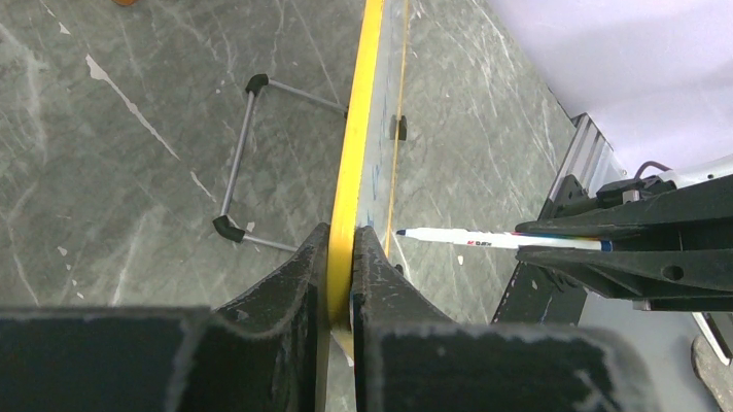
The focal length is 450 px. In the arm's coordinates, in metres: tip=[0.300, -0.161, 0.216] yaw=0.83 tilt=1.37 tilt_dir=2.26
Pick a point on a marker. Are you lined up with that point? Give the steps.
Marker: at (447, 235)
Going straight down, the gripper lands at: (182, 310)
Gap right in the picture ≈ 0.112 m
Gap up in the picture ≈ 0.039 m
Picture right, in the arm's axes = (cos(yaw), sin(yaw)) = (cos(0.83), sin(0.83)) = (0.675, 0.738)
Picture up, in the arm's axes = (-sin(yaw), cos(yaw)) = (-0.738, 0.675)
Move = gap right × picture right + gap up × picture up = 0.112 × (0.675, 0.738) + 0.039 × (-0.738, 0.675) = (0.047, 0.109) m
Target = tip + move = (0.300, -0.161) + (0.047, 0.109) = (0.347, -0.052) m
Length of the move = √(0.047² + 0.109²) = 0.119 m
Lined up (within 0.02 m)? 0.119 ≥ 0.02, so no
